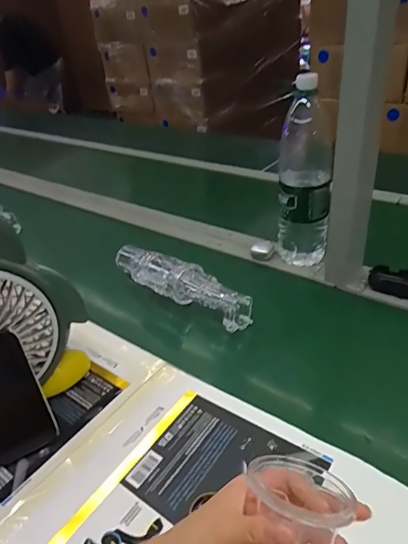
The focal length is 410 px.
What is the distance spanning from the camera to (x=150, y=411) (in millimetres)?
526

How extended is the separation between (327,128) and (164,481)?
0.574 meters

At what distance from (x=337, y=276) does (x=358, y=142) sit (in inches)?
8.76

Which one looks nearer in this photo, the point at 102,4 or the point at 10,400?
the point at 10,400

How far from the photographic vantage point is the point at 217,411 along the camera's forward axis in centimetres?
52.2

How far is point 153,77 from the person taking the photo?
2.468m

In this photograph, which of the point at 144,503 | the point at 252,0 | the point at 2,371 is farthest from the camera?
the point at 252,0

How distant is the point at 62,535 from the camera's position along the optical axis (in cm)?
41.6

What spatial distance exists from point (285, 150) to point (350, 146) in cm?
12.3

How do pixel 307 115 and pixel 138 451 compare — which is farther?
pixel 307 115

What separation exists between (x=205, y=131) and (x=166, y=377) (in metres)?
2.134

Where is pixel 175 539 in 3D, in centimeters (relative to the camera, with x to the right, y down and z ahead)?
(-2.1, 19.3, 29.8)

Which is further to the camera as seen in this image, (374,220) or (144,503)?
(374,220)

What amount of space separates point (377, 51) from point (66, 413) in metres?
0.609

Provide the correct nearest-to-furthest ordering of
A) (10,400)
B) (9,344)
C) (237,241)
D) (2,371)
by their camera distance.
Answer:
(9,344)
(2,371)
(10,400)
(237,241)

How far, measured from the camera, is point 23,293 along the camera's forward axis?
49.7 centimetres

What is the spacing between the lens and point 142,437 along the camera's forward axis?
50.2 cm

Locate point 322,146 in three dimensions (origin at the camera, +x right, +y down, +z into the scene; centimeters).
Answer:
(20.0, -21.1, 69.7)

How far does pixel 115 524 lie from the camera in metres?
0.418

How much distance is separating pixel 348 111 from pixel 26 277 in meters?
0.469

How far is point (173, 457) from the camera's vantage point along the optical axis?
0.475 metres

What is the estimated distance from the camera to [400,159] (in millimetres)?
1463

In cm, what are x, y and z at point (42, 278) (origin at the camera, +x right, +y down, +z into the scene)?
(-19.8, 0.8, 50.7)
